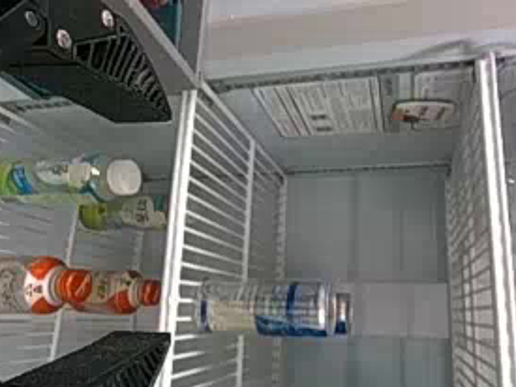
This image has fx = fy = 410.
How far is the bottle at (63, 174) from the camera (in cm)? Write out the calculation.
True size ≈ 4.9 cm
Edge pixels: (63, 159), (64, 201)
Apparent size = √((64 − 63)² + (201 − 159)²) = 42 px
Distance = focal length × true size ÷ apparent size = 410 × 4.9 ÷ 42 = 47.8 cm
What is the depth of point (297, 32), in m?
0.367
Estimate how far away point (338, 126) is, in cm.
54.3
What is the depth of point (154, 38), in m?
0.285
